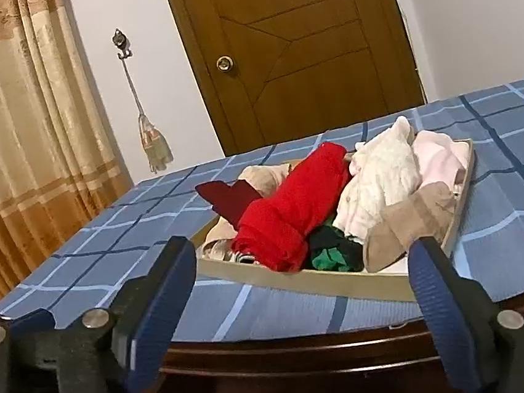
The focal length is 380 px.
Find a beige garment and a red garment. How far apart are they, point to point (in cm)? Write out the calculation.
Beige garment: at (427, 212), depth: about 30.2 cm
Red garment: at (276, 223), depth: about 31.6 cm
Offset across the image: about 12.7 cm
Depth offset = 31.6 - 30.2 = 1.4 cm
Total distance = sqrt(offset across the image^2 + depth offset^2) = sqrt(12.7^2 + 1.4^2) = 12.8 cm
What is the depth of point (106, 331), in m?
0.067
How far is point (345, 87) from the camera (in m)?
1.577
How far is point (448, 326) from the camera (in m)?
0.078
